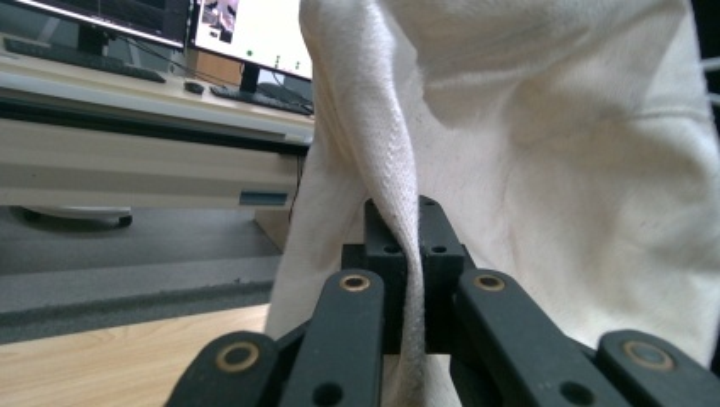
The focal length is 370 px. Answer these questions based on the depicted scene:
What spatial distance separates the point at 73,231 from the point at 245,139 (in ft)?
3.604

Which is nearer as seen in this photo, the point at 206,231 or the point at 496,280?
the point at 496,280

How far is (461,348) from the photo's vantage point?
7.8 cm

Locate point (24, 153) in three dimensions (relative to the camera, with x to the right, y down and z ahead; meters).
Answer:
(-0.994, -0.149, 1.084)

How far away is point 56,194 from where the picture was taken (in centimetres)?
117.8

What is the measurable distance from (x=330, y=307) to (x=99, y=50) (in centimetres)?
186.1

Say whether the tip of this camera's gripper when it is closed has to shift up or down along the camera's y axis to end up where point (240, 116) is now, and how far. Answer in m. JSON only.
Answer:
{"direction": "up", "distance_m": 0.332}

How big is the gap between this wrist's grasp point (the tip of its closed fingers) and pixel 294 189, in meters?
1.638

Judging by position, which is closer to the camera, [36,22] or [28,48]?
[28,48]

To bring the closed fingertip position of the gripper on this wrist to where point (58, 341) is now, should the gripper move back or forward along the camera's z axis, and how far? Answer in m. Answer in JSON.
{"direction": "forward", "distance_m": 0.289}

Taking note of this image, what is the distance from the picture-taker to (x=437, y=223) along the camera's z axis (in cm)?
9.5

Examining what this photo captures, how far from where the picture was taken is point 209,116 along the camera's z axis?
1.299 m

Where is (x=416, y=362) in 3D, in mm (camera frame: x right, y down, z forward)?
(12, 35, 81)

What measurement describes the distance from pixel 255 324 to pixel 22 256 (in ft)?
4.735

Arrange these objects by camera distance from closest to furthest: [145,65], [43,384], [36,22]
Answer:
1. [43,384]
2. [36,22]
3. [145,65]

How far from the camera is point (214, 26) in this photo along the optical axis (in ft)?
5.162

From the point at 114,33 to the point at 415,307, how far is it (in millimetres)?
1780

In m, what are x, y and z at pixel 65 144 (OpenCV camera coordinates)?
(-0.912, -0.182, 1.129)

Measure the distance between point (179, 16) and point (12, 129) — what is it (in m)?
0.760

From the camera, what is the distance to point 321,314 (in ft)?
0.209

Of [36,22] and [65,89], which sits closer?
[65,89]

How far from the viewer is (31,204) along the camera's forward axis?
1.151m

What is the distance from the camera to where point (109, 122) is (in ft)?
2.954

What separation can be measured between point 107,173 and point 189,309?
22.38 inches

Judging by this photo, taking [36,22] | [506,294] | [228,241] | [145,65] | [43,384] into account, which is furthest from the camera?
[228,241]

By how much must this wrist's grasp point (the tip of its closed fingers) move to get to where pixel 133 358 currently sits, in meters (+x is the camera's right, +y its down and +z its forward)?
(-0.263, 0.166, 0.294)

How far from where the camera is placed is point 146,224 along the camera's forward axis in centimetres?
186.9
